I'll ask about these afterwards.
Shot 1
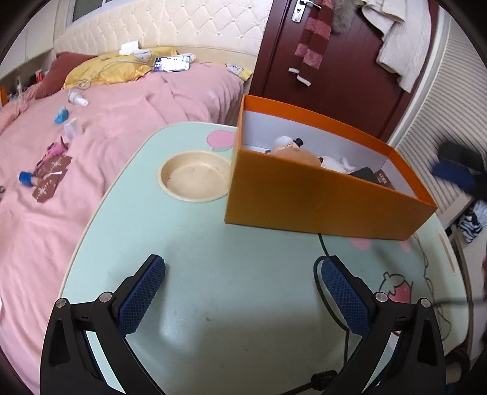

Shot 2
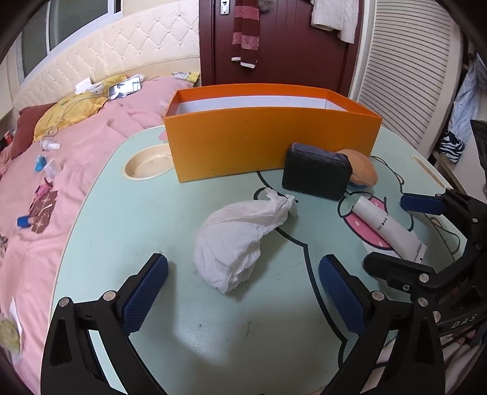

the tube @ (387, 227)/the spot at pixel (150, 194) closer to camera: tube @ (387, 227)
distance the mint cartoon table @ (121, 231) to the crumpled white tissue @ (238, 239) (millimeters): 107
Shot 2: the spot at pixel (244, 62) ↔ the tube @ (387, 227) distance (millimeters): 834
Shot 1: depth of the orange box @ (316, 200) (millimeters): 124
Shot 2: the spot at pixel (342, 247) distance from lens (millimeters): 123
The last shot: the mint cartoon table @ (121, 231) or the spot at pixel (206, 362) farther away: mint cartoon table @ (121, 231)
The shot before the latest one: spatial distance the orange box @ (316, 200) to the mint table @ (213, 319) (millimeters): 103
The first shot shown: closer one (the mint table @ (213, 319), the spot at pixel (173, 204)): mint table @ (213, 319)
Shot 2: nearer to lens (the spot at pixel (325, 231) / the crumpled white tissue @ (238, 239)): crumpled white tissue @ (238, 239)
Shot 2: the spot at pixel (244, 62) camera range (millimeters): 645
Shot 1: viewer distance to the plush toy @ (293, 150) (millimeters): 152
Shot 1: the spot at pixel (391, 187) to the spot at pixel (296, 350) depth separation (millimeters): 104
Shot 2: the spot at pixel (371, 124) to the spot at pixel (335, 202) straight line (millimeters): 111
